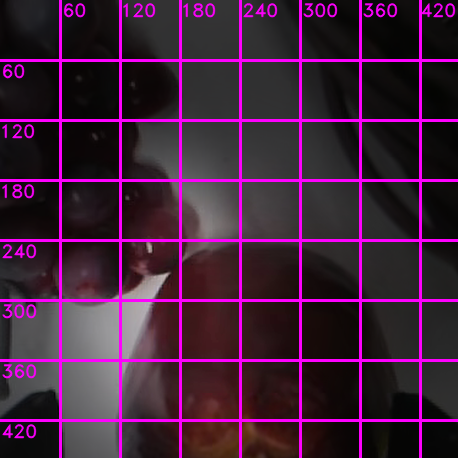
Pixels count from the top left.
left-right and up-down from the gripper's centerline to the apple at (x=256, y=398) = Right by 5 millimeters, then up by 14 millimeters
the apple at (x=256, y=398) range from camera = 108 millimeters
